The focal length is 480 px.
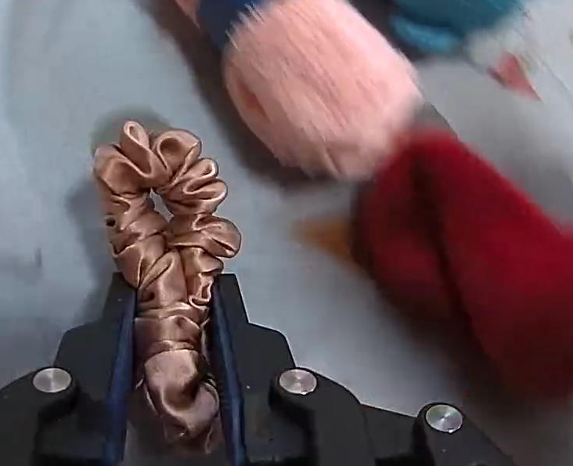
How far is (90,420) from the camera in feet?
0.228

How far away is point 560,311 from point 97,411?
0.102 metres

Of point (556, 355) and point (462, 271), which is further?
point (462, 271)

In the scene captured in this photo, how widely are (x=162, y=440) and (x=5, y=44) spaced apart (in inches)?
5.70

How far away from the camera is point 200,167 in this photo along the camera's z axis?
0.377 ft

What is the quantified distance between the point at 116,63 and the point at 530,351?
15.8 cm

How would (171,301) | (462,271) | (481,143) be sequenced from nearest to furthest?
(171,301)
(462,271)
(481,143)

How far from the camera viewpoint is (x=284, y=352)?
0.093m

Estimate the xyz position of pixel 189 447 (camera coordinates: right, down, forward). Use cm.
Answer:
(-1.9, 4.9, 10.1)

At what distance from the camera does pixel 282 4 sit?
0.434 ft

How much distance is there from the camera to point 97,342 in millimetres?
87

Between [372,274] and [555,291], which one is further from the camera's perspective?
[372,274]

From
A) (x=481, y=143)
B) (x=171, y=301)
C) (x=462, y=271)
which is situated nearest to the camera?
(x=171, y=301)

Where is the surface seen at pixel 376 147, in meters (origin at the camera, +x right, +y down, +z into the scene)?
(0.026, -0.023, 0.134)

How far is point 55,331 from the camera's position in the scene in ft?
0.379

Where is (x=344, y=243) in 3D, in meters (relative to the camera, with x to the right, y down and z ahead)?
(0.018, 0.003, 0.146)

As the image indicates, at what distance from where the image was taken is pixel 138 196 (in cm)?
11.3

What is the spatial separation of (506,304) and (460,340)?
0.029m

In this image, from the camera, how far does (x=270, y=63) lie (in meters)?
0.131

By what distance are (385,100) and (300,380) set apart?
0.080 m

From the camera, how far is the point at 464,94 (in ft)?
0.600

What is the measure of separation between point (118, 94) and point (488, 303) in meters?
0.131

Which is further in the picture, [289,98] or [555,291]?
[289,98]
